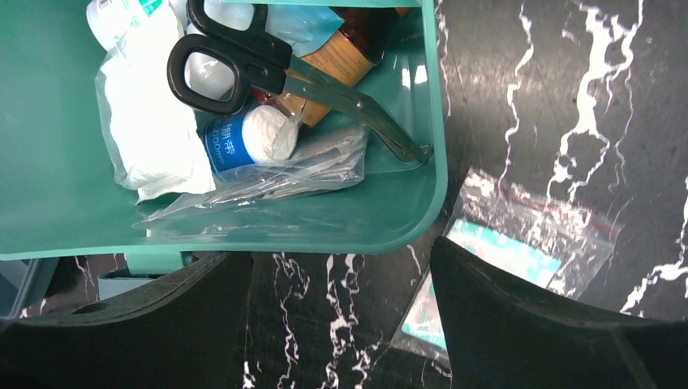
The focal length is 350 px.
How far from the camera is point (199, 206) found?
6.80 inches

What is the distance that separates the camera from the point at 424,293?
233 mm

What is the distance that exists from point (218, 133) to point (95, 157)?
8.5 centimetres

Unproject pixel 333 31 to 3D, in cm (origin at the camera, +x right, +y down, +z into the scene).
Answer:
(-0.5, -7.7, 16.1)

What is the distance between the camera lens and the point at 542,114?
0.195 meters

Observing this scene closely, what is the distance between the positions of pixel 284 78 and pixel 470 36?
11.5 centimetres

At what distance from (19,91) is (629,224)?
0.332m

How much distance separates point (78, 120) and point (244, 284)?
151 mm

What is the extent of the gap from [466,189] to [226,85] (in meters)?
0.147

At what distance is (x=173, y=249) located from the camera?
12.9cm

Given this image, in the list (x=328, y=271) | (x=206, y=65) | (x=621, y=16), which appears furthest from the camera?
(x=328, y=271)

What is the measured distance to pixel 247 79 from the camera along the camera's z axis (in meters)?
0.142

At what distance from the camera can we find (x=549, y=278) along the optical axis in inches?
8.30

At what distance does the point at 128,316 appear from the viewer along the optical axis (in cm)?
6.7

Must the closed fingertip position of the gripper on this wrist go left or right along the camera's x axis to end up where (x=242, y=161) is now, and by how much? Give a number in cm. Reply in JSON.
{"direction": "left", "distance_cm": 5.0}

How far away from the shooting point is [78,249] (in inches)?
5.25

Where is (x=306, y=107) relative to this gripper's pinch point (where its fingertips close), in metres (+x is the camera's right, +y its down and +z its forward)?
(-0.017, -0.065, 0.027)

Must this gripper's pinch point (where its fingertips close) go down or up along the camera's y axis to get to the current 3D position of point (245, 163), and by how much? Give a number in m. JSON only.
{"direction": "up", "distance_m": 0.037}

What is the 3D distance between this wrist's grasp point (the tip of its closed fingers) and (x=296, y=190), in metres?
0.044

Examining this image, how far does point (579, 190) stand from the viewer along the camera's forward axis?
19.8cm

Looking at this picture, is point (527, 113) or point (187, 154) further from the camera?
point (527, 113)

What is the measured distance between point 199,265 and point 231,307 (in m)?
0.022

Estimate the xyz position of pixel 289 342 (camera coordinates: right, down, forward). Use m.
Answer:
(-0.044, 0.115, 0.280)

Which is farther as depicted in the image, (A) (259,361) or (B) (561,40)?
(A) (259,361)

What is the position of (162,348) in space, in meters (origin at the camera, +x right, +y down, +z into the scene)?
(-0.040, 0.033, 0.076)

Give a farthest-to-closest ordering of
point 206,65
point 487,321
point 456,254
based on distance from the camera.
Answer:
point 206,65 → point 456,254 → point 487,321
